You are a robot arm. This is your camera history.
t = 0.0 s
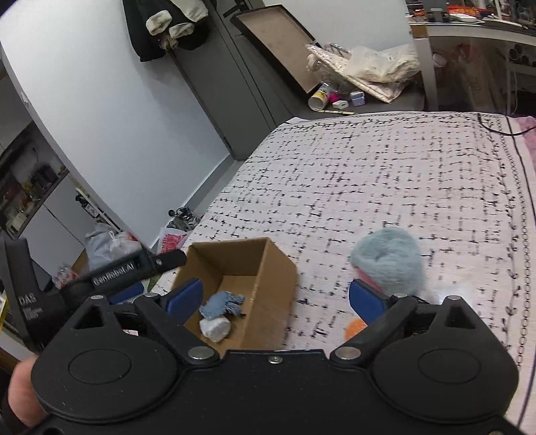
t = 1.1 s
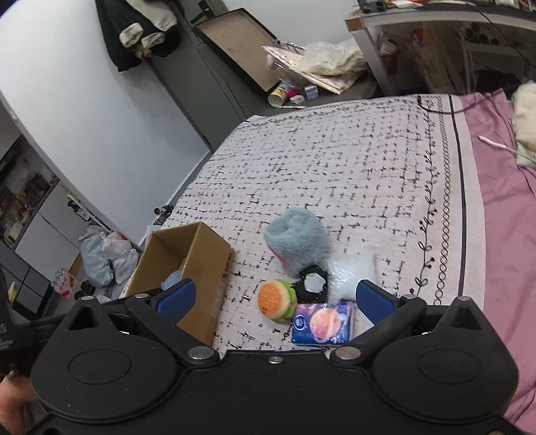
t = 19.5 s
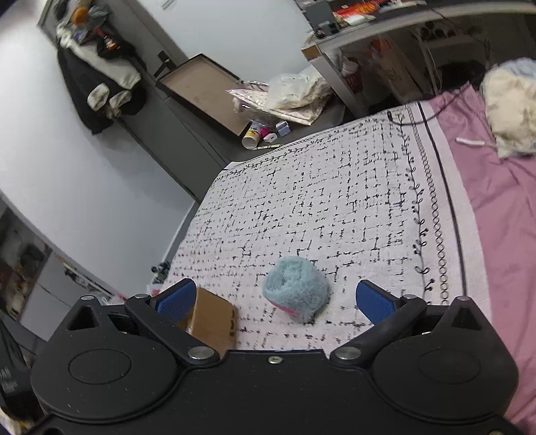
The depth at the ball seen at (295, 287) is thirty-one centimetres.
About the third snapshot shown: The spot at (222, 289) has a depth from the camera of forty-nine centimetres.
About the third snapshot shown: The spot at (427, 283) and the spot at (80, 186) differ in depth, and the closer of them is the spot at (427, 283).
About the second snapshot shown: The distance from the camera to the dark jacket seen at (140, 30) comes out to eighty-seven centimetres.
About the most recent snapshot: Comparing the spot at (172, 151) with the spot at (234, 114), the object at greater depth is the spot at (172, 151).
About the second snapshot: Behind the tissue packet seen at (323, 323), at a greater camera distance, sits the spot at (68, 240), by one hundred sixty-five centimetres.
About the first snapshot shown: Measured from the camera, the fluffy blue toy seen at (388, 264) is twenty-five centimetres away.
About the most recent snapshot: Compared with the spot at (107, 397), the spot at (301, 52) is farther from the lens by eighty-seven centimetres.
